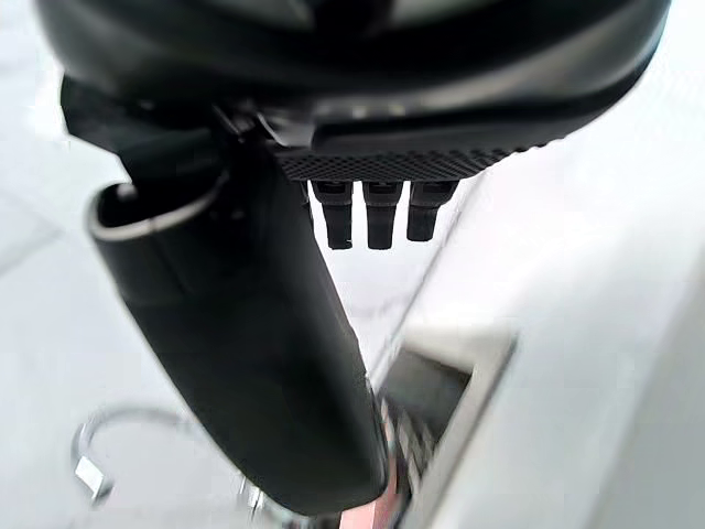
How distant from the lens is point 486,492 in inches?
5.47

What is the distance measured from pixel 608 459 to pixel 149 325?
0.489 feet

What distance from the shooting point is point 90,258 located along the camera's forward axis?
1.847 ft

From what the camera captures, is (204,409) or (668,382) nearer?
(204,409)

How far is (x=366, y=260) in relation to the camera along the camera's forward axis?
0.655m

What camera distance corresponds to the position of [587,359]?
13.7 centimetres

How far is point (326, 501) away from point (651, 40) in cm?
11.1

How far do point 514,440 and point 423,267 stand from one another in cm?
51.6

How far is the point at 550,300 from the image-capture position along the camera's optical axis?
17.4 centimetres

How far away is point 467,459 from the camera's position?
14.8 centimetres

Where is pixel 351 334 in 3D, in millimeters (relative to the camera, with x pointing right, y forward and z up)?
(-1, 88, -17)

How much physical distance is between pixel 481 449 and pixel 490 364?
38 millimetres

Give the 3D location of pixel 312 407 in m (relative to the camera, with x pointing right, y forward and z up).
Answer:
(-0.009, 0.069, -0.029)

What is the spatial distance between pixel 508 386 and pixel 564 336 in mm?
35

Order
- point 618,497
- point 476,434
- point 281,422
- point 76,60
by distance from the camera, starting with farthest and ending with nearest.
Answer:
1. point 476,434
2. point 618,497
3. point 281,422
4. point 76,60

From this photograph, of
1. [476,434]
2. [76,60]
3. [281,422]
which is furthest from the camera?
[476,434]

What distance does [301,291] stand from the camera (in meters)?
0.063

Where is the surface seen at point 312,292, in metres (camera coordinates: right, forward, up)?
(-0.009, 0.065, -0.005)

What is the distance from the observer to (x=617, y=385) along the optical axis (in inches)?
4.87

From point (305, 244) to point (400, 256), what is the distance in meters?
0.599

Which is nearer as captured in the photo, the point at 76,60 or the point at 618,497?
the point at 76,60

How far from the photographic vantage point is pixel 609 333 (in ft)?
0.444

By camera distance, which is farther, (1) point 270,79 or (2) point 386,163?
(2) point 386,163
